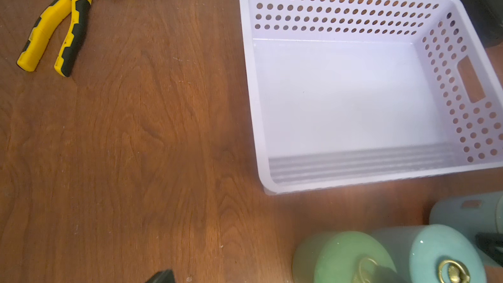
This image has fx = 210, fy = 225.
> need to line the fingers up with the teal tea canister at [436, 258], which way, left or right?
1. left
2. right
2.
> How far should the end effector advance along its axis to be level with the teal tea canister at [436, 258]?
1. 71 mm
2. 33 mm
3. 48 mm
1.
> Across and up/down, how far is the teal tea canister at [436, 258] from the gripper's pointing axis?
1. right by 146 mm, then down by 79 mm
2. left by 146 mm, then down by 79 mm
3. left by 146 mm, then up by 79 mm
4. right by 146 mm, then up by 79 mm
1.
